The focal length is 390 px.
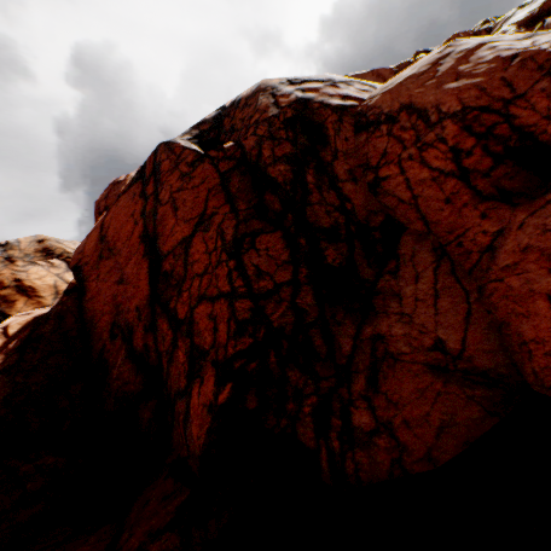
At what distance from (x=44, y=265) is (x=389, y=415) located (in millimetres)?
38173

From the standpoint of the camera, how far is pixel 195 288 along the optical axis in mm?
10068

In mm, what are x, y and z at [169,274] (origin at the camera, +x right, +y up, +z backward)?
(-3098, -7, -11006)

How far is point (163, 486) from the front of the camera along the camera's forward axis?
8.08 meters

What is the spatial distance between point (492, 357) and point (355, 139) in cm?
701

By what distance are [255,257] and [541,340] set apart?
606cm

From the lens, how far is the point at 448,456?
22.6ft

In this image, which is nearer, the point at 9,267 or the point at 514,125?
the point at 514,125

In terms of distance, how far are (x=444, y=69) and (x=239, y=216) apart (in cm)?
654

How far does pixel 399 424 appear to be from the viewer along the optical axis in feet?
24.6

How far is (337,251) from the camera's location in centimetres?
1005

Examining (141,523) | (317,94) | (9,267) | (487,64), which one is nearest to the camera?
(141,523)

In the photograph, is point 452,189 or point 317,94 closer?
point 452,189

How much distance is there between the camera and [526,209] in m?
8.54

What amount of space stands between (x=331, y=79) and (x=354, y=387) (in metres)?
10.4

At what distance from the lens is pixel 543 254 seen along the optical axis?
302 inches

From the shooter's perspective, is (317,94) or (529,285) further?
(317,94)

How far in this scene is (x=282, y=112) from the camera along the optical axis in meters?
12.2

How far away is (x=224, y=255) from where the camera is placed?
383 inches

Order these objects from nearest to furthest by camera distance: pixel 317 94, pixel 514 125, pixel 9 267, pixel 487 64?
pixel 514 125
pixel 487 64
pixel 317 94
pixel 9 267

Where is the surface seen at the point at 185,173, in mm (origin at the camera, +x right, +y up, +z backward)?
(-2862, 3153, -12141)

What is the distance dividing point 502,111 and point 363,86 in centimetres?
528

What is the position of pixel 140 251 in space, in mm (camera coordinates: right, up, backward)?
(-4425, 740, -12350)
